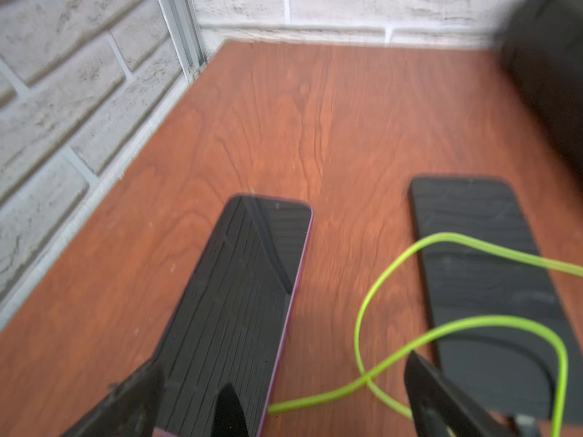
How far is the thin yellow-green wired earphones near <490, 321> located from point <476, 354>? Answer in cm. 2.3
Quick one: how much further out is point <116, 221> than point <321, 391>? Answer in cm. 9.0
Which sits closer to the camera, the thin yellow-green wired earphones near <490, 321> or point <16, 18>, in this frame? thin yellow-green wired earphones near <490, 321>
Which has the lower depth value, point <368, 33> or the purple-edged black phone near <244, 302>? purple-edged black phone near <244, 302>
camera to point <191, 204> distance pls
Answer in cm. 22.1
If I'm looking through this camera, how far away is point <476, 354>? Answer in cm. 13.1
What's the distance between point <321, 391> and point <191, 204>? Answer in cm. 17.1
